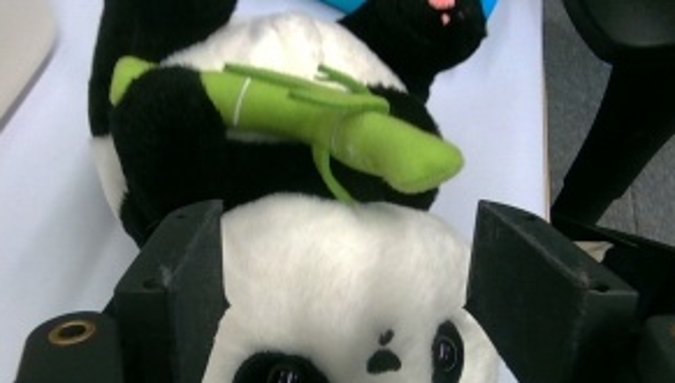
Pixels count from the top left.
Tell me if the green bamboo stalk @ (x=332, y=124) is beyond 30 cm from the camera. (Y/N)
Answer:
N
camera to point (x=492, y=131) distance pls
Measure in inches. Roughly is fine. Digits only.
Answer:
13
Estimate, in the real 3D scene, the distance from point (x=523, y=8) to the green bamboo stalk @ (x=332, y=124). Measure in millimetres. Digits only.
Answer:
294
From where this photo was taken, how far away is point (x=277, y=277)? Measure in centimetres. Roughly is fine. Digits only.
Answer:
14
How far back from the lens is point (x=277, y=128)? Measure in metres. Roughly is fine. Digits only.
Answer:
0.16
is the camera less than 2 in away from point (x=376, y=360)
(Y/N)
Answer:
N
